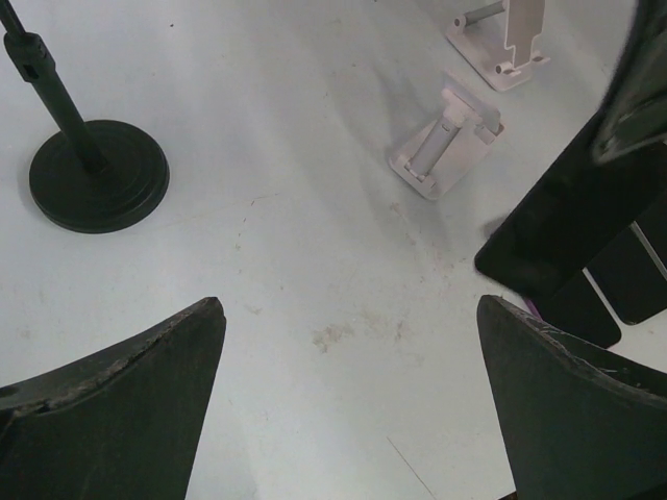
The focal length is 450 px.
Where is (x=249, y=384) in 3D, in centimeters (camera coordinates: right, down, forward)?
(-6.6, 10.7, 35.8)

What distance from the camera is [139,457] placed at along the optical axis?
94 mm

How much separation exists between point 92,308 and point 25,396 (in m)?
0.33

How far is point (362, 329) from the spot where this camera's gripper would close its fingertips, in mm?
245

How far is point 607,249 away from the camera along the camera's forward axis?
44.7 centimetres

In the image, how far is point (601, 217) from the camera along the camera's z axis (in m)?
0.30

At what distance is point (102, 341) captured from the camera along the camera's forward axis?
35.8 centimetres

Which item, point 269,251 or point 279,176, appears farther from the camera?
point 279,176

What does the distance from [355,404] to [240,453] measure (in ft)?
0.31

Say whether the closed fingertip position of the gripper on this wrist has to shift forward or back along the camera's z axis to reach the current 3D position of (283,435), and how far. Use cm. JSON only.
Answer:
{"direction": "forward", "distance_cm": 19.7}

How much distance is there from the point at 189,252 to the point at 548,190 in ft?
0.97

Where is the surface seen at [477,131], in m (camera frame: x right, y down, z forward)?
(0.145, -0.119, 0.443)

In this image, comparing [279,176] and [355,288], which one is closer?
[355,288]

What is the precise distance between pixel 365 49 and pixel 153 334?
1.628 feet

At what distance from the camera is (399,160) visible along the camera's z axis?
44.5cm

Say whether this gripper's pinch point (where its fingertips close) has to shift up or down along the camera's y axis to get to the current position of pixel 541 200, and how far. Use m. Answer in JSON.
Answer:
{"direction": "up", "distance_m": 0.055}

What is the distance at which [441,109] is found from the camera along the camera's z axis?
50.3 cm

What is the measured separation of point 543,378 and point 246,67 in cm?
47.7

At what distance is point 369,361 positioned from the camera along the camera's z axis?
1.236 feet

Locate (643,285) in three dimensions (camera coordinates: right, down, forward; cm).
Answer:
(31.4, 3.6, 43.5)

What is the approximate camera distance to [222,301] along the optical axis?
15.05 inches

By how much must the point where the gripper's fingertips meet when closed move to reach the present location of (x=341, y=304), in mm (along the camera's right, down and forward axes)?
(3, 30, 245)

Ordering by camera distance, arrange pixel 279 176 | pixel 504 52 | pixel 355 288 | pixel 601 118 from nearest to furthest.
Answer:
1. pixel 601 118
2. pixel 355 288
3. pixel 279 176
4. pixel 504 52

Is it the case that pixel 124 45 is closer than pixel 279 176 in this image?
No

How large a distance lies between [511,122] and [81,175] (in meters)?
0.45

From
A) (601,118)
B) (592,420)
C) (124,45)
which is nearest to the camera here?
(592,420)

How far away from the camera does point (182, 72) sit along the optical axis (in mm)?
476
